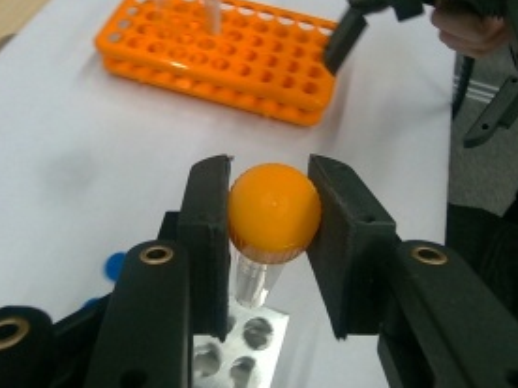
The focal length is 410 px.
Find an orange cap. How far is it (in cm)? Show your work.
Pixel: (273, 197)
Edges: (274, 164), (274, 263)
Apparent size = 263 - 164 = 99 px
Actual size ≈ 2.2 cm
Distance = focal length * actual size / apparent size = 410 * 2.2 / 99 = 9.1 cm
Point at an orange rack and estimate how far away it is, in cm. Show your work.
Pixel: (252, 68)
Edges: (108, 21), (332, 77)
Apparent size = sqrt((332 - 108)^2 + (77 - 21)^2) = 231 px
Actual size ≈ 23.6 cm
Distance = focal length * actual size / apparent size = 410 * 23.6 / 231 = 41.9 cm
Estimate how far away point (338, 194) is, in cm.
8.5
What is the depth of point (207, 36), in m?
0.42
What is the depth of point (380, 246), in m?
0.07
